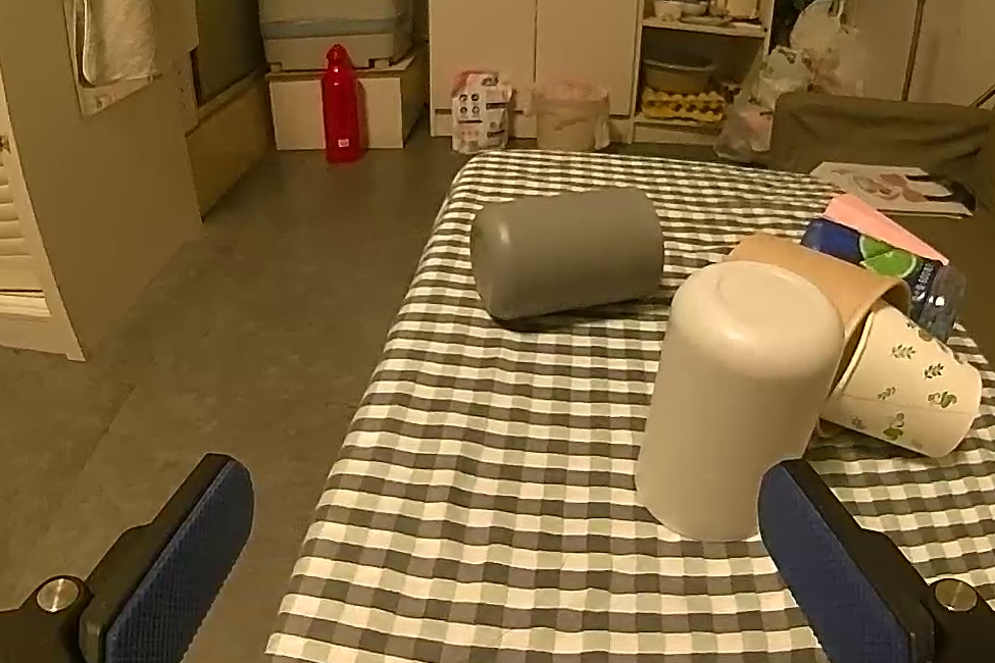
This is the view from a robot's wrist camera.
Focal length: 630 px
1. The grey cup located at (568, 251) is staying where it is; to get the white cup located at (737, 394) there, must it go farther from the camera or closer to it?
farther
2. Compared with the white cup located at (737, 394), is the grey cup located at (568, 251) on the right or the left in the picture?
left
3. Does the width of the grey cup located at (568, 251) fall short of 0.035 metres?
no
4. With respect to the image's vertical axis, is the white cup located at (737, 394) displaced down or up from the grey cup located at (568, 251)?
down
